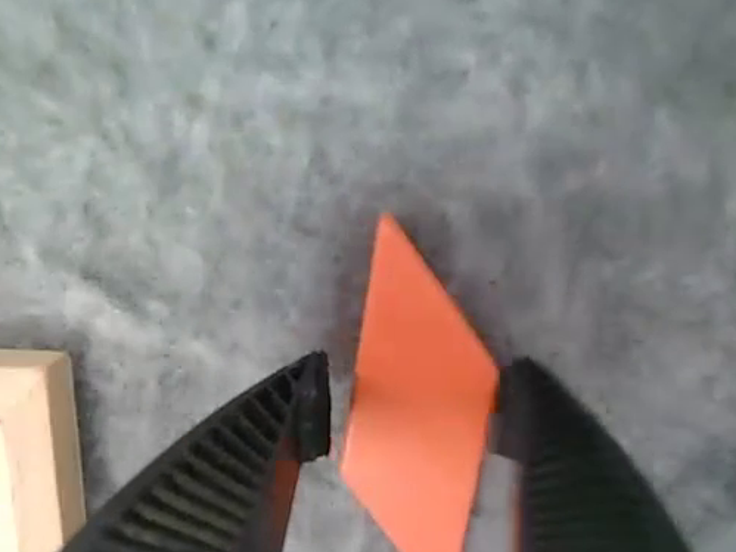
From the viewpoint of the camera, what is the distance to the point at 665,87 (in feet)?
0.375

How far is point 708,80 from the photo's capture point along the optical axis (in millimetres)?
114

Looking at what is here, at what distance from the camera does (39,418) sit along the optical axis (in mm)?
128

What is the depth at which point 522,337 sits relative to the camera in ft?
0.412

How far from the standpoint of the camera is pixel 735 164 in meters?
0.116

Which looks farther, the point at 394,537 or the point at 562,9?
the point at 394,537

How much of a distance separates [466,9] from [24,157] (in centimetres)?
8.3

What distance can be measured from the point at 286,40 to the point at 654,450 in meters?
0.102

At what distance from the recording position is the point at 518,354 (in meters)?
0.127

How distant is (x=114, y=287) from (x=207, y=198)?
0.083 feet

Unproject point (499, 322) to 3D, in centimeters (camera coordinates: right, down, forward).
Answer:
(2.5, 0.9, 12.5)

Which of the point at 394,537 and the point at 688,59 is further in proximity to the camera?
the point at 394,537

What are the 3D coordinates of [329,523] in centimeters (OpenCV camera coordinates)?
(-0.8, 5.0, 13.7)

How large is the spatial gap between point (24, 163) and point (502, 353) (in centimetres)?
9.5

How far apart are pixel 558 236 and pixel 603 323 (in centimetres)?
1.9

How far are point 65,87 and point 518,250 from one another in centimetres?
8.6

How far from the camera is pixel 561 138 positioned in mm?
117

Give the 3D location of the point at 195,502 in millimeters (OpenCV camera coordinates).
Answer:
(-24, 31, 92)

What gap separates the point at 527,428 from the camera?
0.346ft

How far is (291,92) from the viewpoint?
0.118 metres
